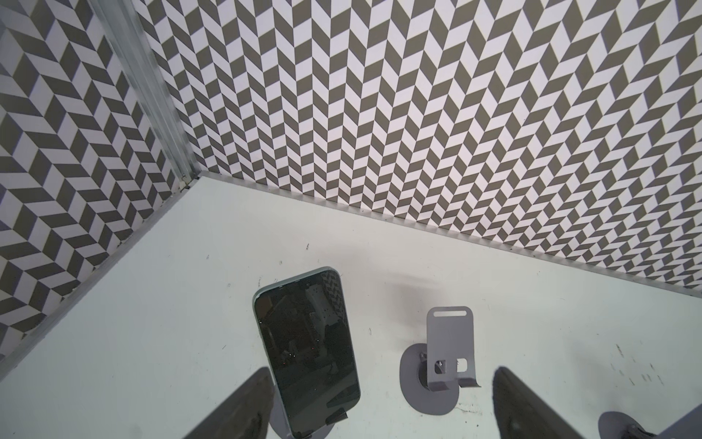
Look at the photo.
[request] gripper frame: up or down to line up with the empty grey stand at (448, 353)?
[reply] down
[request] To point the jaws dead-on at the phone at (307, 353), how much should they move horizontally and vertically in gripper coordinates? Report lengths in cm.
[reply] 6.3 cm to the left; 9.6 cm down
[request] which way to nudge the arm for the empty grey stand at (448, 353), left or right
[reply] right
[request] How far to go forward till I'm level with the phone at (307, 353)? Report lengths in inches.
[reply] 3.7 in
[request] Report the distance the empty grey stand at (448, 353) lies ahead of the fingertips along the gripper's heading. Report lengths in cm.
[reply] 13.6 cm
